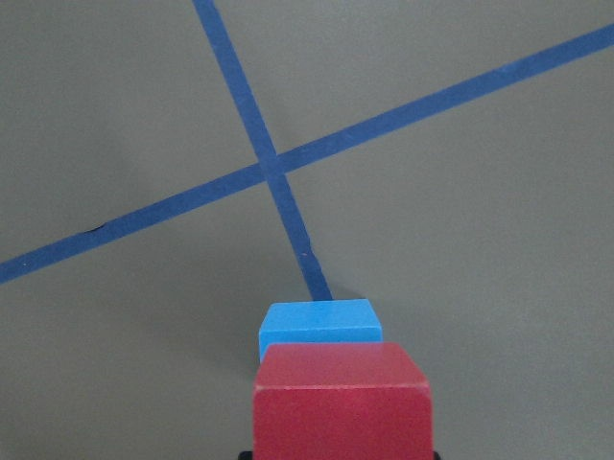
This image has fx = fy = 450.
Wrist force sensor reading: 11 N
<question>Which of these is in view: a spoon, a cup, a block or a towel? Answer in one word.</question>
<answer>Block</answer>
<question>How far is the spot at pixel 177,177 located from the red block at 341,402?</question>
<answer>5.7 inches</answer>
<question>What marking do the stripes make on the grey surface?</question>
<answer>Two straight stripes cross each other to form an X-like or plus-like shape.</answer>
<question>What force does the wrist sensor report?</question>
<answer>11 N</answer>
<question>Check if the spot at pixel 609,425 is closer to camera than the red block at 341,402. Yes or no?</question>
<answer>No</answer>
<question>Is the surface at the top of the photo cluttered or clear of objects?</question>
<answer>It is clear of objects, with nothing resting on it.</answer>
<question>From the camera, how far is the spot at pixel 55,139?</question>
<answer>8.8 inches</answer>
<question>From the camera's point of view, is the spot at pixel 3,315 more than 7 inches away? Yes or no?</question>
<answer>Yes</answer>
